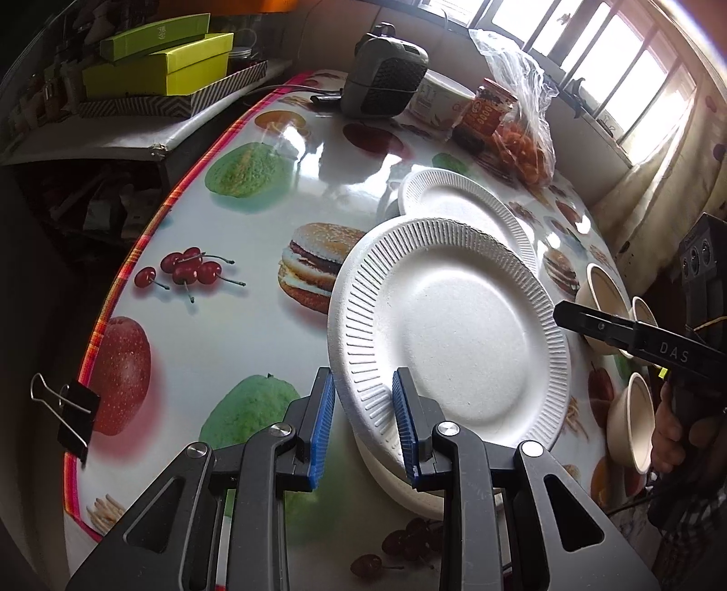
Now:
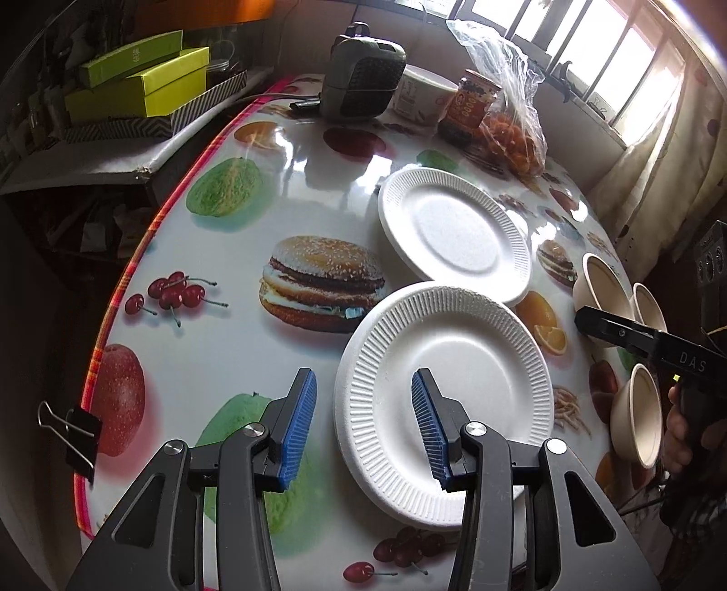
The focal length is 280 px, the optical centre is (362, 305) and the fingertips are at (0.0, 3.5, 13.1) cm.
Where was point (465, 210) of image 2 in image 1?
[478, 213]
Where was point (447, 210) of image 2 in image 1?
[461, 211]
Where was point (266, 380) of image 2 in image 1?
[282, 362]
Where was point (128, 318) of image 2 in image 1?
[138, 291]
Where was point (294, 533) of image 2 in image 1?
[304, 523]
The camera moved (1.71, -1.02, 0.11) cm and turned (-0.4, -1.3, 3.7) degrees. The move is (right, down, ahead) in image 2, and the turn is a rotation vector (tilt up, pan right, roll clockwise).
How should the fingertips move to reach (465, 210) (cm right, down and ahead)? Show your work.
Match in image 1: (478, 213)
Lens distortion: too large to triangulate
Depth ~ 28.3 cm
Right of the camera ~ 11.5 cm
Down from the camera ~ -10.5 cm
From the fingertips = (right, down, depth) - fingertips = (11.5, -10.5, 28.3) - (0.0, 3.5, 13.1) = (11.5, -14.0, 15.2) cm
Would closing now pinch that exact spot? no
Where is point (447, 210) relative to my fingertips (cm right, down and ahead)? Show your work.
Match in image 1: (461, 211)
Lens distortion: too large to triangulate
Depth ~ 27.3 cm
Right of the camera ~ 9.0 cm
Down from the camera ~ -10.0 cm
From the fingertips = (right, down, depth) - fingertips = (9.0, -10.0, 27.3) - (0.0, 3.5, 13.1) = (9.0, -13.5, 14.2) cm
Would closing now pinch that exact spot? no
